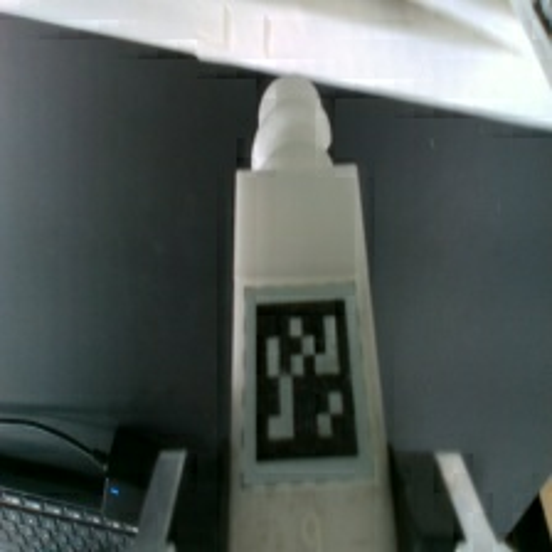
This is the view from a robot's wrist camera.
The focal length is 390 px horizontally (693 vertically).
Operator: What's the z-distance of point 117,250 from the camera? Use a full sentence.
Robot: From where the picture was taken, point 117,250 is about 29.9 cm away.
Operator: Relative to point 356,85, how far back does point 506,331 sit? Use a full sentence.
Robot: The additional distance from the camera to point 506,331, beyond point 356,85, is 11.8 cm.
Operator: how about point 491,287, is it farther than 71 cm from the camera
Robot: nope
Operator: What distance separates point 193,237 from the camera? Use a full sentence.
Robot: The distance between the camera and point 193,237 comes out to 29.1 cm.
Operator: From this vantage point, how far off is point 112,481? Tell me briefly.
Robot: Point 112,481 lies at roughly 39.1 cm from the camera.
